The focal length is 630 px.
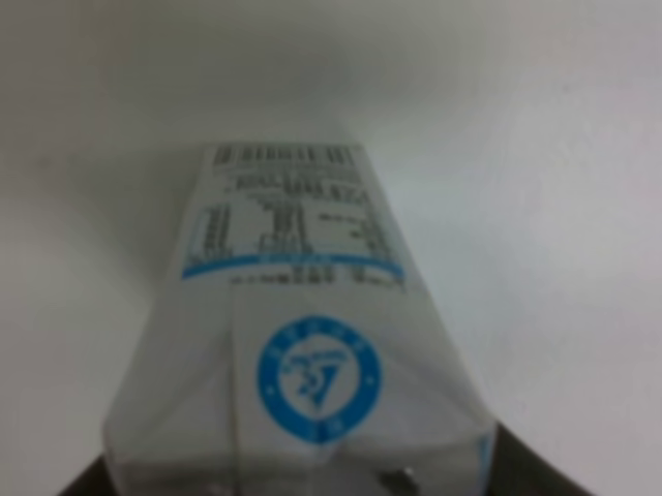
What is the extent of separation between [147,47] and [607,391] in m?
0.17

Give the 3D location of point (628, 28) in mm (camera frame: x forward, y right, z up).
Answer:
(155, 70, 56)

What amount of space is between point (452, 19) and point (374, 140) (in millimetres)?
34

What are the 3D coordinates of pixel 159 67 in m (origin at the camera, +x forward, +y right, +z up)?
(0.160, -0.044, 0.049)

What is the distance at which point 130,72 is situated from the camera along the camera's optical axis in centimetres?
16.1

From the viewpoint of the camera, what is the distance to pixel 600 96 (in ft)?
0.53

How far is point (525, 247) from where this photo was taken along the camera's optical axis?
179 mm

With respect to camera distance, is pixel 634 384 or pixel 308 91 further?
pixel 634 384

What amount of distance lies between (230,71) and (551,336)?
0.12 m

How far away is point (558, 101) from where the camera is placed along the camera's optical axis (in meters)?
0.16

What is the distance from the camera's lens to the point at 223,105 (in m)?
0.16

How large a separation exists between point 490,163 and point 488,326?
5.0 centimetres

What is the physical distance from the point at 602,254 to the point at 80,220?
0.479 feet

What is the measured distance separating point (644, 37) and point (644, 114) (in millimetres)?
19

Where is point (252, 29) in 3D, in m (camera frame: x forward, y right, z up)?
(0.156, -0.021, 0.057)

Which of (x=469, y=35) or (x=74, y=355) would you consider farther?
(x=74, y=355)

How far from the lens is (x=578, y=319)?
0.19 metres

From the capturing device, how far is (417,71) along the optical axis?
6.28 inches

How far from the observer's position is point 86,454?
0.21 metres

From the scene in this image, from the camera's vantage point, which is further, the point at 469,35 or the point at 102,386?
the point at 102,386

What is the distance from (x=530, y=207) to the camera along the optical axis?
174 mm
